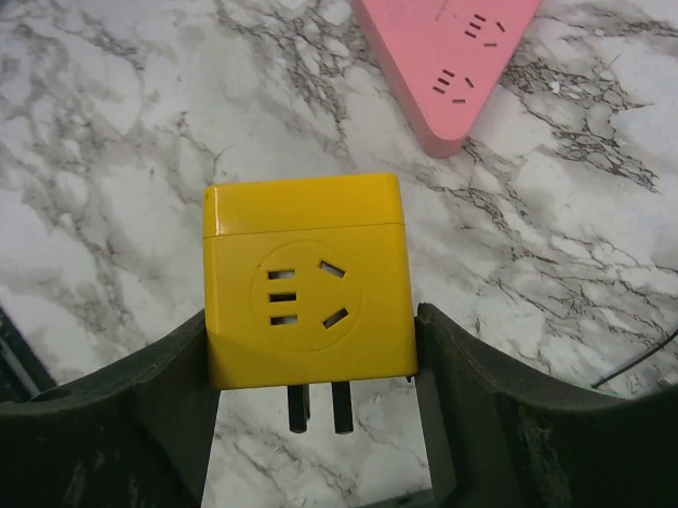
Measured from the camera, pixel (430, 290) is 27 cm away.
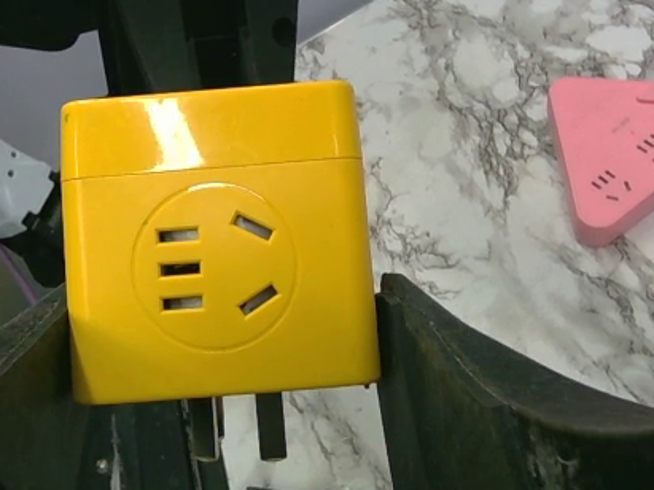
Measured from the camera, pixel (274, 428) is 14 cm away.
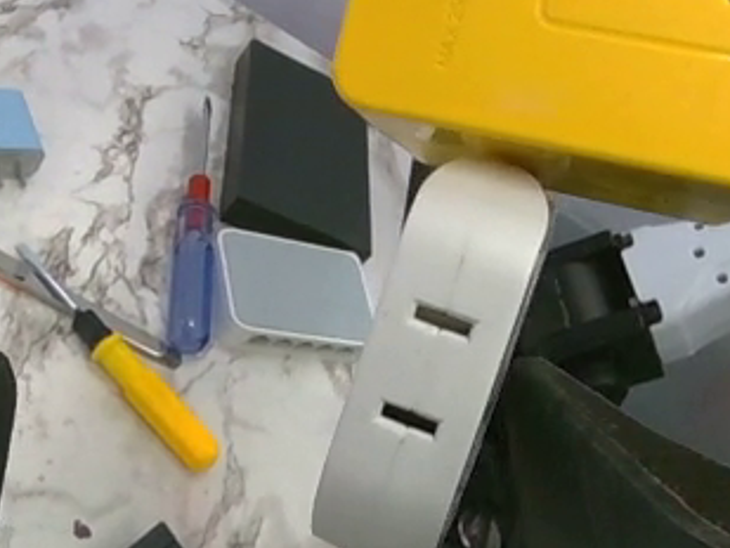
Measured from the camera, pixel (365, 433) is 12 cm away.
